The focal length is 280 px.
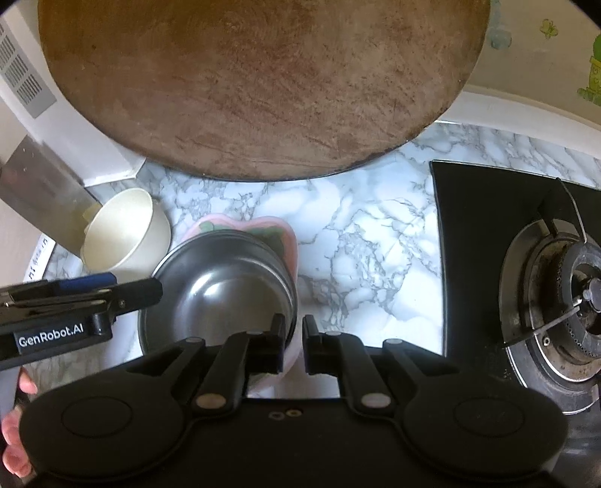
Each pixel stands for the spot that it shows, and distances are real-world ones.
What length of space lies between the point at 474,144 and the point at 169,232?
0.393m

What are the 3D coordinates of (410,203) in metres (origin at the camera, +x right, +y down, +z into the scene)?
(0.119, -0.053, 0.268)

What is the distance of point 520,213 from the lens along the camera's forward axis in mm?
227

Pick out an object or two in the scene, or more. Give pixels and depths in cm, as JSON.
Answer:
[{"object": "marble counter", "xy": [376, 240], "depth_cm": 25.7}]

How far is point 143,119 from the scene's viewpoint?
22.5 cm

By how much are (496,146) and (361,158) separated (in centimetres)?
20.4

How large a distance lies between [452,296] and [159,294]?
0.231 meters

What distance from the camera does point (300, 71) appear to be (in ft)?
0.596

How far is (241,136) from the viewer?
0.826ft

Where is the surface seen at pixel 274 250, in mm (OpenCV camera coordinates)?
(-13, -3, 179)

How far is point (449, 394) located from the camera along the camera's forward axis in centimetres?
5.3

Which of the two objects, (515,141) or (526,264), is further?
(515,141)

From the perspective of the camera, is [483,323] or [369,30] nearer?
[369,30]

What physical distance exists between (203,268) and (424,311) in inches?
7.21

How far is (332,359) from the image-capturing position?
97mm

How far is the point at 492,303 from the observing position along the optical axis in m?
0.198

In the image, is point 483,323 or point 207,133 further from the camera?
point 207,133

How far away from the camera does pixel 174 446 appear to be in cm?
4.0
